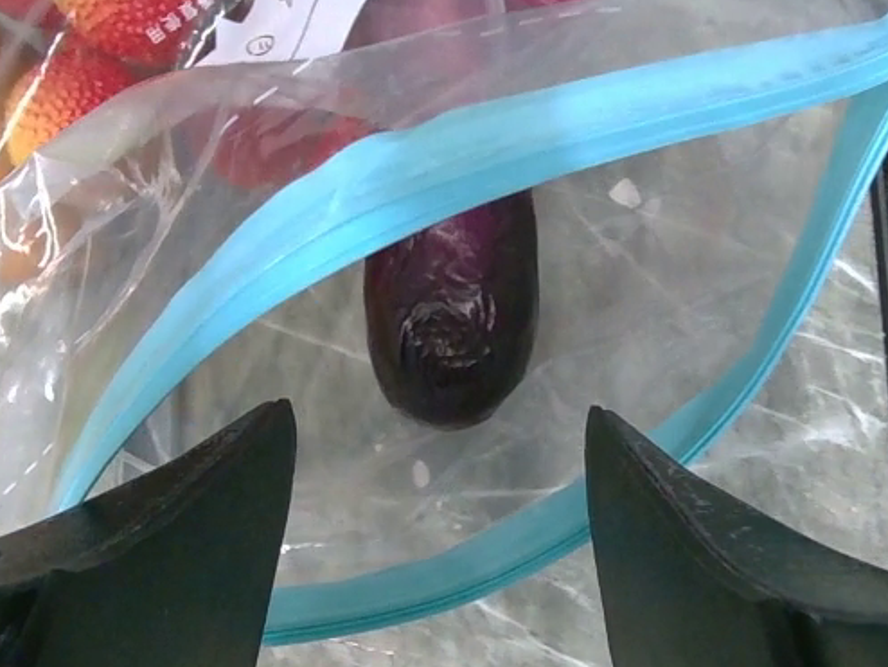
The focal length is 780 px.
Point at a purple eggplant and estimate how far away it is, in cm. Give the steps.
Position in the image: (453, 293)
Edges: (367, 315), (538, 309)
Size in pixels = √((538 − 367)² + (315 − 309)²) = 171 px
Actual size ≈ 4.2 cm
Depth = focal length × actual size ÷ size in pixels = 780 × 4.2 ÷ 171 = 19.2 cm
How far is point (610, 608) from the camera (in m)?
0.121
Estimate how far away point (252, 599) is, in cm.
12.0
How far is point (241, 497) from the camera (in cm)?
11.4
